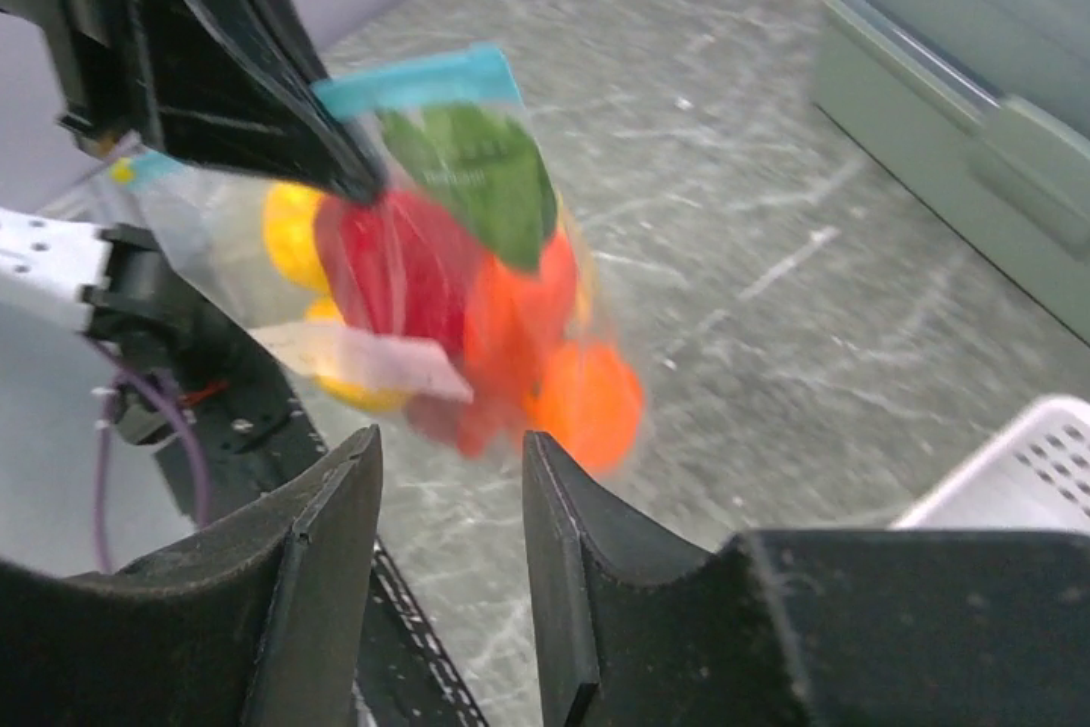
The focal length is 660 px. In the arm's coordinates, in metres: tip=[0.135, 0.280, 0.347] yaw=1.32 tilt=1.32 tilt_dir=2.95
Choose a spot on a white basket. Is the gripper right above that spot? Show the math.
White basket: pixel (1030, 485)
Going straight down, the gripper lands at: (575, 594)
Error right in the picture ≈ 0.291 m
Error up in the picture ≈ 0.059 m
Picture right, in the arm's axes = (cos(yaw), sin(yaw)) = (cos(1.32), sin(1.32)) = (0.248, 0.969)
Picture up, in the arm's axes = (-sin(yaw), cos(yaw)) = (-0.969, 0.248)
Move = error right × picture right + error up × picture up = 0.291 × (0.248, 0.969) + 0.059 × (-0.969, 0.248) = (0.015, 0.297) m
New position = tip + move = (0.135, 0.280) + (0.015, 0.297) = (0.150, 0.577) m
Length of the move = √(0.015² + 0.297²) = 0.297 m
Lined up (within 0.02 m)? 0.297 ≥ 0.02, so no
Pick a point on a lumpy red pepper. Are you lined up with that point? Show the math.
Lumpy red pepper: pixel (401, 256)
Going straight down, the gripper lands at: (575, 594)
Error right in the picture ≈ -0.039 m
Error up in the picture ≈ 0.100 m
Picture right, in the arm's axes = (cos(yaw), sin(yaw)) = (cos(1.32), sin(1.32)) = (0.248, 0.969)
Picture up, in the arm's axes = (-sin(yaw), cos(yaw)) = (-0.969, 0.248)
Move = error right × picture right + error up × picture up = -0.039 × (0.248, 0.969) + 0.100 × (-0.969, 0.248) = (-0.107, -0.013) m
New position = tip + move = (0.135, 0.280) + (-0.107, -0.013) = (0.028, 0.267) m
Length of the move = √((-0.107)² + (-0.013)²) = 0.108 m
Lined up (within 0.02 m)? 0.108 ≥ 0.02, so no
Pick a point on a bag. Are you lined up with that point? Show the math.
Bag: pixel (420, 296)
Going straight down, the gripper lands at: (575, 594)
Error right in the picture ≈ -0.035 m
Error up in the picture ≈ 0.087 m
Picture right, in the arm's axes = (cos(yaw), sin(yaw)) = (cos(1.32), sin(1.32)) = (0.248, 0.969)
Picture up, in the arm's axes = (-sin(yaw), cos(yaw)) = (-0.969, 0.248)
Move = error right × picture right + error up × picture up = -0.035 × (0.248, 0.969) + 0.087 × (-0.969, 0.248) = (-0.093, -0.012) m
New position = tip + move = (0.135, 0.280) + (-0.093, -0.012) = (0.042, 0.268) m
Length of the move = √((-0.093)² + (-0.012)²) = 0.094 m
Lined up (within 0.02 m)? 0.094 ≥ 0.02, so no
